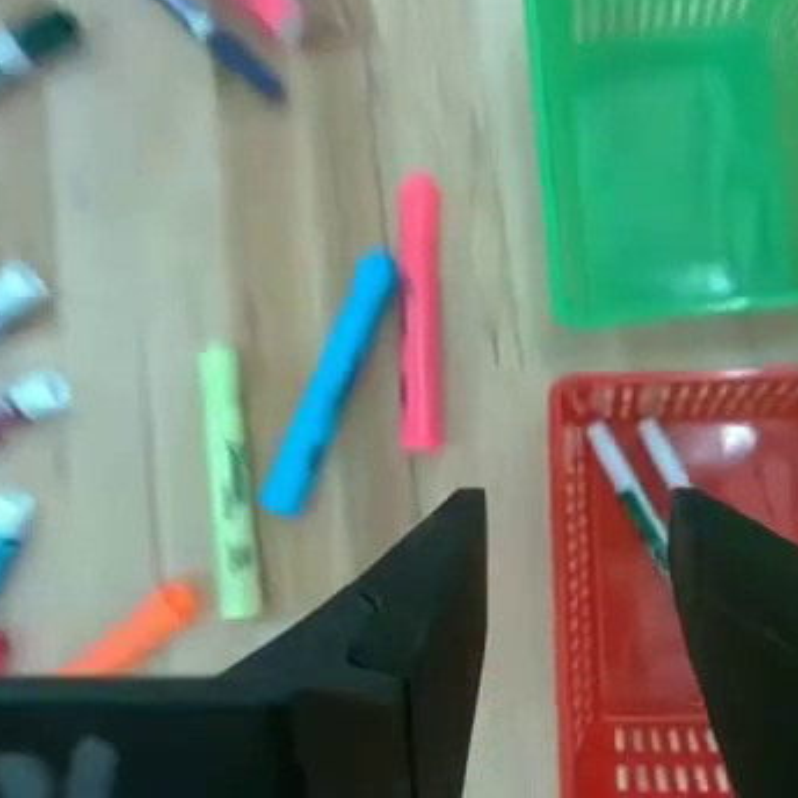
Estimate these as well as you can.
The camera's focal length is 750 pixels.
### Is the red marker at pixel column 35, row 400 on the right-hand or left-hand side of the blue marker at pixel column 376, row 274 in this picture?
Left.

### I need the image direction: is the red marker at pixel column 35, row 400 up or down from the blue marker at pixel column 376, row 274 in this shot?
Down.

